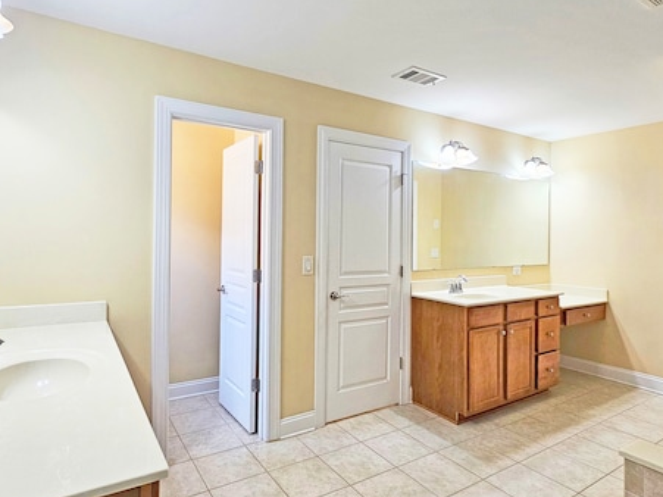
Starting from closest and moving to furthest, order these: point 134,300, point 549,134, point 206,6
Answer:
point 206,6
point 134,300
point 549,134

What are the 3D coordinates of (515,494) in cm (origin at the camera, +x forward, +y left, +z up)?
(217, -93, -124)

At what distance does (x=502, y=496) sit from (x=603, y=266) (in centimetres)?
275

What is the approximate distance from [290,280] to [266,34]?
146 cm

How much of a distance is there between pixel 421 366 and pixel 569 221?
2.34 m

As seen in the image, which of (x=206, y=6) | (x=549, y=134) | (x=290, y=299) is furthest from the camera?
(x=549, y=134)

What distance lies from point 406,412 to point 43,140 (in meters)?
2.88

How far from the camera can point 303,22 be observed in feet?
6.38

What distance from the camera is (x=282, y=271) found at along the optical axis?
2635 mm

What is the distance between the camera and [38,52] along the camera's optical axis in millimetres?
1833

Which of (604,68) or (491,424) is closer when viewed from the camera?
(604,68)

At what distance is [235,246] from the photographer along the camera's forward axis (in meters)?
2.92

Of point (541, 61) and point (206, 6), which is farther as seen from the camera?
point (541, 61)

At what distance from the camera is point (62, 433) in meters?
0.92

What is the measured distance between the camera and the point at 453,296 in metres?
3.29

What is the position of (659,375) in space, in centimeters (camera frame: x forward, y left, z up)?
(365, -280, -108)

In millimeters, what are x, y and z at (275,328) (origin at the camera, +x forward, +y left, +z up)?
(2600, 359, -502)

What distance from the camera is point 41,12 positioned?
182 cm

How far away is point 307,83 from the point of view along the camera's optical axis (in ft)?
8.80

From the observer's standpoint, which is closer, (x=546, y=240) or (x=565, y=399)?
(x=565, y=399)

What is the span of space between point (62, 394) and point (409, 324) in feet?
8.41

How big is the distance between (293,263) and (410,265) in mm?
1056

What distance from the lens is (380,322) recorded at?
3.12 m
